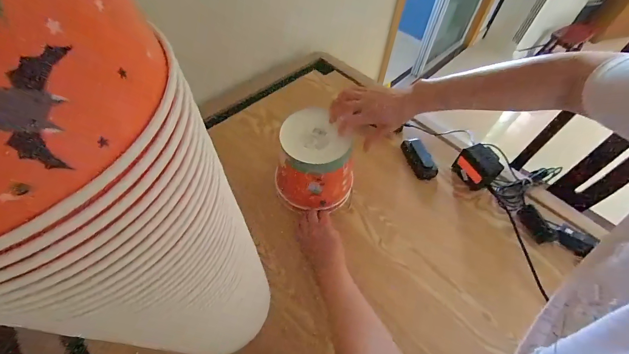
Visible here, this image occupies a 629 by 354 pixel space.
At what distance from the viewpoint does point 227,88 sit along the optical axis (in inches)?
32.26

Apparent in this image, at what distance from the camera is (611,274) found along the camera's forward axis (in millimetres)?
265

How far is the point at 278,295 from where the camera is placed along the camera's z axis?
1.687ft

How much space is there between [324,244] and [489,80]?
0.393 m

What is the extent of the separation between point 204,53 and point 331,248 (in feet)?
1.882

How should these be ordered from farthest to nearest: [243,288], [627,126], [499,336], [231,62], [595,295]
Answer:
1. [231,62]
2. [499,336]
3. [243,288]
4. [627,126]
5. [595,295]

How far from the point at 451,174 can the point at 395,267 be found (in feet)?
0.828

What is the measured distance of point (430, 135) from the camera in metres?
0.702

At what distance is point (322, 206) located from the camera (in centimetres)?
56.9

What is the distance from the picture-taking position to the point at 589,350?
0.729 ft

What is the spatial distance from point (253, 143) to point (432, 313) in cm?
53.6

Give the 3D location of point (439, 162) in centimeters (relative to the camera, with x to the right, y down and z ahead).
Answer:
(29.3, -3.4, 67.7)

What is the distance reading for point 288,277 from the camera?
20.98 inches

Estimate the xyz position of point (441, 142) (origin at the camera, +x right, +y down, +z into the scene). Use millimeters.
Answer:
(306, -82, 694)

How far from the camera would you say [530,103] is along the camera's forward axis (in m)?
0.418

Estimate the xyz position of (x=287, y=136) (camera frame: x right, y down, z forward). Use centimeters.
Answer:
(-4.7, -7.2, 51.0)

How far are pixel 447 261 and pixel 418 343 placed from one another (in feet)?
0.519

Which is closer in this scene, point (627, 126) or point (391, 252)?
point (627, 126)

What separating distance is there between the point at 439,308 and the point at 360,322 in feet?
0.467

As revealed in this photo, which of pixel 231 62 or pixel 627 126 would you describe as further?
pixel 231 62

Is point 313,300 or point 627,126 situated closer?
point 627,126

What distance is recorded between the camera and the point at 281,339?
473mm

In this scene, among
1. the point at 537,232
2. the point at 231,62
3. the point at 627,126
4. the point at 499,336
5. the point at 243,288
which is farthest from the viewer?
the point at 231,62
